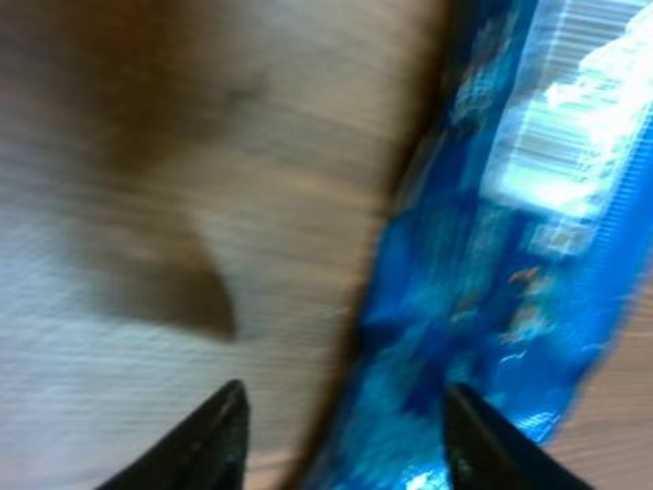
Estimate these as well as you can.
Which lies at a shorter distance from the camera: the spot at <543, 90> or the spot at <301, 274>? The spot at <543, 90>
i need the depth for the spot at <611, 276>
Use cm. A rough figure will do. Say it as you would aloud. Nine centimetres
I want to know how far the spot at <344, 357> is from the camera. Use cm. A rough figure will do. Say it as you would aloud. Twelve centimetres
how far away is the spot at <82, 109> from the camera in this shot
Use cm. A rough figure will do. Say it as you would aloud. Seven centimetres
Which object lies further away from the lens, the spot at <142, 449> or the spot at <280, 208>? The spot at <142, 449>
